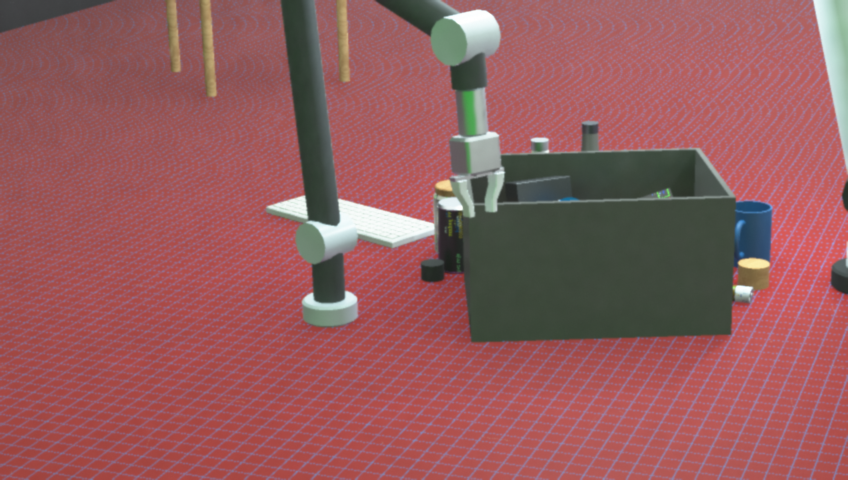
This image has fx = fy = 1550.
<question>distance from the cap at column 432, row 270 to the cylinder at column 753, row 273? In feet, please.</question>
<answer>1.8</answer>
<question>Determine whether the cap at column 432, row 270 is positioned at a distance of less than 20 ft from the camera.</question>
<answer>Yes.</answer>
<question>Estimate the distance from the camera to the keyboard at column 366, row 222. In feet, please.</question>
<answer>9.7</answer>
<question>Tell me the distance from the viewpoint to pixel column 495, row 256. In feet, please.</question>
<answer>7.7</answer>
<question>I'd like to know the distance between the mug at column 752, row 231 and the keyboard at column 366, row 222. In feet, please.</question>
<answer>2.4</answer>
